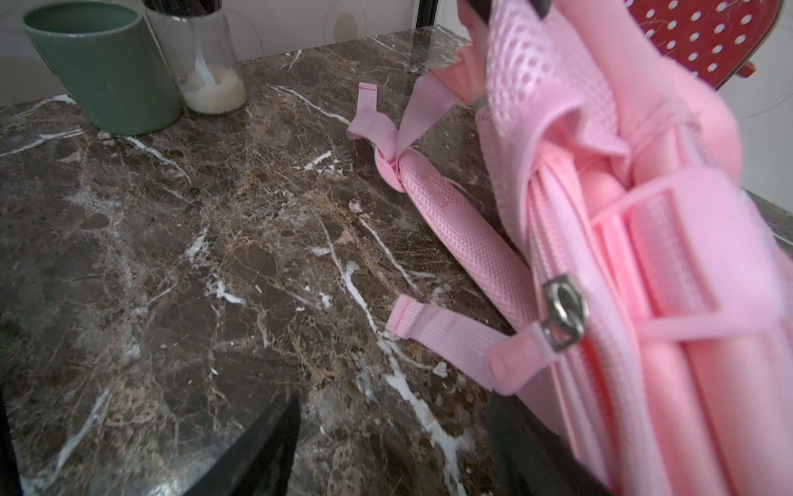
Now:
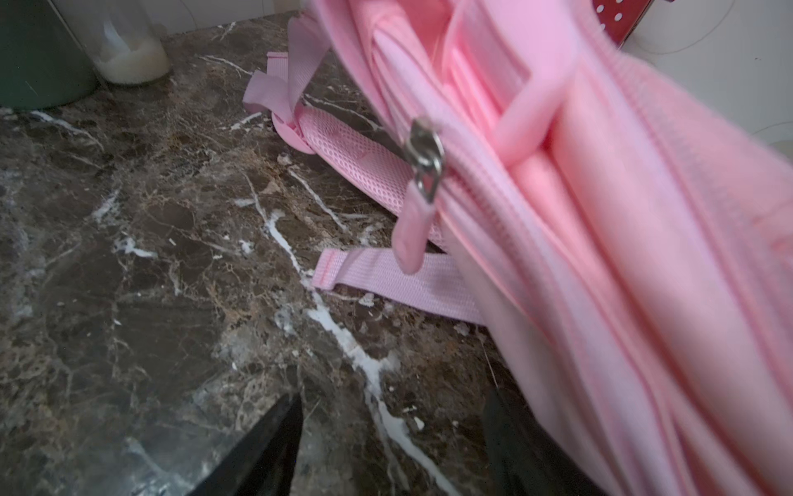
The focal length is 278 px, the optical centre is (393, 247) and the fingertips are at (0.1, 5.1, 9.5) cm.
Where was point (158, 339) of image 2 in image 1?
[252, 393]
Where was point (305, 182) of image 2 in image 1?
[375, 234]
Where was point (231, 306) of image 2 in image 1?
[316, 365]
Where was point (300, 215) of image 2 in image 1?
[373, 269]
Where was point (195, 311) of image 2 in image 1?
[283, 367]
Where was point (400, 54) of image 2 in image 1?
[565, 204]
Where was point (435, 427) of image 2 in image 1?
out of view
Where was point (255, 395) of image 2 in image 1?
[342, 463]
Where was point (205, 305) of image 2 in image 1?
[292, 360]
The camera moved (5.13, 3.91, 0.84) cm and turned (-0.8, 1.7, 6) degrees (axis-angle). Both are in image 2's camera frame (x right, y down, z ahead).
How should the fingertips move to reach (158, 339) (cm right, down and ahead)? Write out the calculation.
Same point in image 1: (252, 393)
Lens distortion: small
With the camera's turn undone = (252, 393) rotated by (0.8, -1.7, -6) degrees = (259, 405)
Disparity in x = 259 - 158 = 101 px
Pixels from centre = 259 - 393 = -134 px
Depth = (focal length × move right - pixels from centre × move ahead) / disparity = (278 × 5.13 - (-134) × 0.84) / 101 = (1426.14 - (-112.56)) / 101 = 1538.7 / 101 = 15.2 cm
Right of the camera ≈ -12.9 cm
Down from the camera ≈ 4.7 cm
Offset = (right, down, depth) - fingertips = (-12.9, 4.7, 15.2) - (0.1, 5.1, 9.5) = (-13.0, -0.4, 5.7) cm
Would closing now pinch that exact spot? no
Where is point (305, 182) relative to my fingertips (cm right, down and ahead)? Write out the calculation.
Same point in image 1: (375, 234)
Lens distortion: small
With the camera's turn undone = (375, 234) rotated by (0.8, -1.7, -6) degrees = (365, 232)
Disparity in x = 365 - 305 = 60 px
Pixels from centre = 365 - 393 = -28 px
Depth = (focal length × move right - pixels from centre × move ahead) / disparity = (278 × 5.13 - (-28) × 0.84) / 60 = (1426.14 - (-23.52)) / 60 = 1449.66 / 60 = 24.2 cm
Right of the camera ≈ -7.7 cm
Down from the camera ≈ -5.2 cm
Offset = (right, down, depth) - fingertips = (-7.7, -5.2, 24.2) - (0.1, 5.1, 9.5) = (-7.8, -10.3, 14.7) cm
Would closing now pinch that exact spot? no
